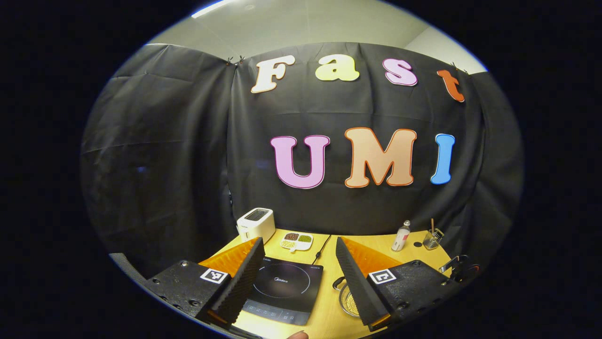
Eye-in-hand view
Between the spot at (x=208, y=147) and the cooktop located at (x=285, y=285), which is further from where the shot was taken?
the spot at (x=208, y=147)

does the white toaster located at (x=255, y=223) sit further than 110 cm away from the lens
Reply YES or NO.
NO

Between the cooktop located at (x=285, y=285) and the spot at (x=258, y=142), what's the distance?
roughly 74.0 cm

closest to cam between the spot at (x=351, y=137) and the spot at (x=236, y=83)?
the spot at (x=351, y=137)

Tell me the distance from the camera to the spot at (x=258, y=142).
roughly 75.5 cm

